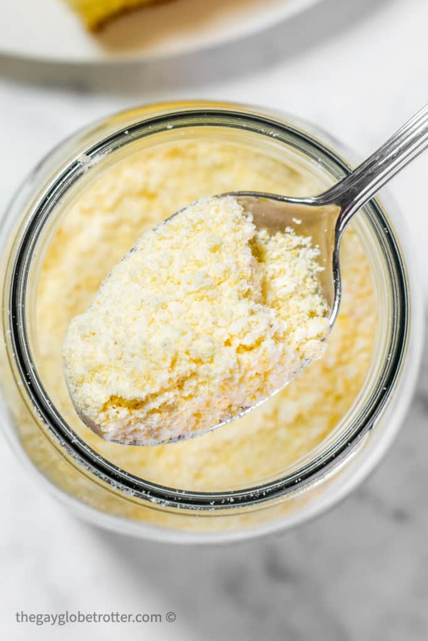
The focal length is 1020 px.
**Question:** Need to know the nearer one: the spot at (208, 230) or the spot at (19, 95). Tell me briefly.
**Answer:** The spot at (208, 230) is closest.

**Question:** What's the depth to the jar rim at (59, 423)? Tell me briefly.
**Answer:** Somewhere near 0.25 m.

**Question:** What depth does the camera see the spot at (215, 115) at? Tell me briefly.
**Answer:** It's roughly 0.26 m from the lens.

**Question:** Find the distance between the spot at (155, 302) and the camera. Tell me briefly.
**Answer:** I'd estimate 0.23 m.

